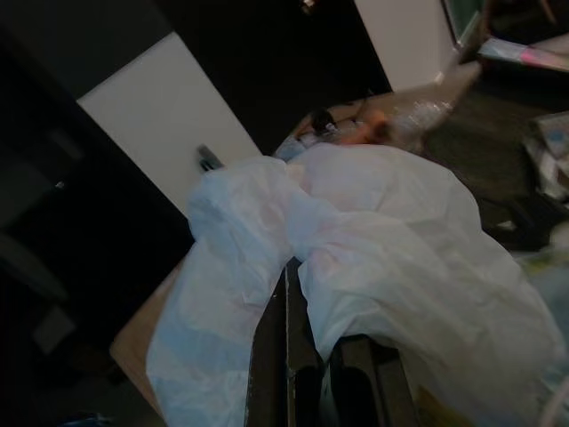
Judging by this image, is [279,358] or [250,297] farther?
[250,297]

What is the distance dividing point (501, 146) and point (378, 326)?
29.9 centimetres

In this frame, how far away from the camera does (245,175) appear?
0.521 ft

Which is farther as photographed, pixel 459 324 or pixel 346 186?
pixel 346 186

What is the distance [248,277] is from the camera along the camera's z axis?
0.358 ft

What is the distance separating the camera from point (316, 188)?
12.0cm

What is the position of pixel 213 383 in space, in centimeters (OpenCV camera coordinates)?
(-2.0, 5.0, 10.3)

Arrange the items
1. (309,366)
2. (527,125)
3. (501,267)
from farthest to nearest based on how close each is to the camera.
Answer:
1. (527,125)
2. (501,267)
3. (309,366)

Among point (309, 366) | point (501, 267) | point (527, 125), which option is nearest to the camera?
point (309, 366)

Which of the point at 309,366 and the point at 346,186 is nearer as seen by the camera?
the point at 309,366

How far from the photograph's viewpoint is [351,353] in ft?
0.22

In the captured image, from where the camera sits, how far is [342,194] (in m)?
0.11

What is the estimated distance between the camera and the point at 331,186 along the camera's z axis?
11.9cm

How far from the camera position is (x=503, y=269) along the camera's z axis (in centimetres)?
9.6

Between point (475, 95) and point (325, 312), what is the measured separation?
369 millimetres

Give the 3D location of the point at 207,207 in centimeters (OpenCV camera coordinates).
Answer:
(-2.8, -0.1, 13.1)

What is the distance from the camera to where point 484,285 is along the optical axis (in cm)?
8.9

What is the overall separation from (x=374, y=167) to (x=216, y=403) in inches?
3.35

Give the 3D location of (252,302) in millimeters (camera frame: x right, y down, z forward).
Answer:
(-9, 27, 106)

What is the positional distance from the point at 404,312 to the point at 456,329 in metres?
0.02

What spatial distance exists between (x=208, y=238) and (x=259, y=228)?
0.074 ft

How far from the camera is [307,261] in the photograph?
0.286ft
